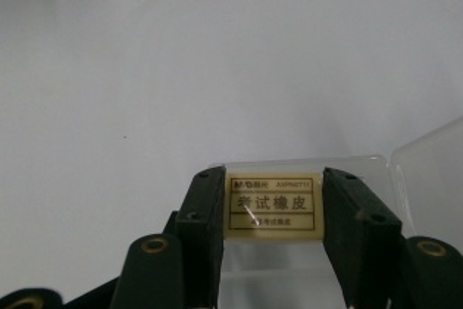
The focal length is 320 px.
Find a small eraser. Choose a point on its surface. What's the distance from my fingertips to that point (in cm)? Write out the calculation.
Where the fingertips would meet: at (267, 187), depth ≈ 11.2 cm
Small eraser: at (274, 200), depth ≈ 8.7 cm
Forward = object depth - fingertip depth = 8.7 - 11.2 = -2.5 cm
Right of the fingertips ≈ 0.0 cm
Down from the fingertips ≈ 0.2 cm
Straight-line distance = sqrt(forward^2 + right^2 + down^2) = sqrt((-2.5)^2 + 0.0^2 + 0.2^2) = 2.5 cm
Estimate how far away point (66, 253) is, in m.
0.138
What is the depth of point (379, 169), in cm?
14.6
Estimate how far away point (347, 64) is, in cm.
16.9
